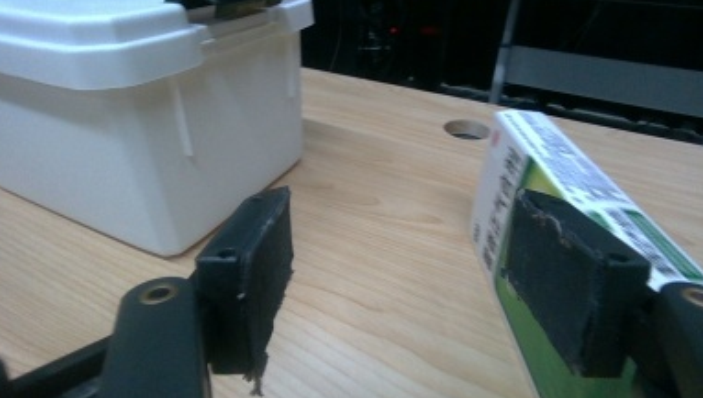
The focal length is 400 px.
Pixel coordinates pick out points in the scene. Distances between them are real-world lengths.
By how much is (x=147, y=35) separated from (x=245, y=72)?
74mm

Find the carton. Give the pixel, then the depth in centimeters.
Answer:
(558, 173), 16.6 centimeters

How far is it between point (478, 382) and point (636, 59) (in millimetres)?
1621

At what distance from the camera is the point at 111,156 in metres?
0.212

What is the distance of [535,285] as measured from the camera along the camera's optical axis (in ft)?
0.291

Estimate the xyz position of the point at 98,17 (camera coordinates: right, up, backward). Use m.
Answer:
(-0.104, 0.075, -0.165)

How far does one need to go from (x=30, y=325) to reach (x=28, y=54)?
139mm

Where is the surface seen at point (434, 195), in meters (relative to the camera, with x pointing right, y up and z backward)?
(0.066, 0.003, -0.315)

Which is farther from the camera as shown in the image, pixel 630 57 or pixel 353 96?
pixel 630 57

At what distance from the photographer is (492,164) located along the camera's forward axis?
0.743 feet

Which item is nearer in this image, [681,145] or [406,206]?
[406,206]

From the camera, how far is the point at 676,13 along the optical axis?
4.151 ft

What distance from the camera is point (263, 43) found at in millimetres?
256

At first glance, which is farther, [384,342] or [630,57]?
[630,57]

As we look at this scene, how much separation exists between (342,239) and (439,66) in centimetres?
154.6

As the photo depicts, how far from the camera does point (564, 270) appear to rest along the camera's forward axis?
0.256 feet

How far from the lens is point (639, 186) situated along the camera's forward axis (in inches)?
13.10

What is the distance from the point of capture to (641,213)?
0.144 m
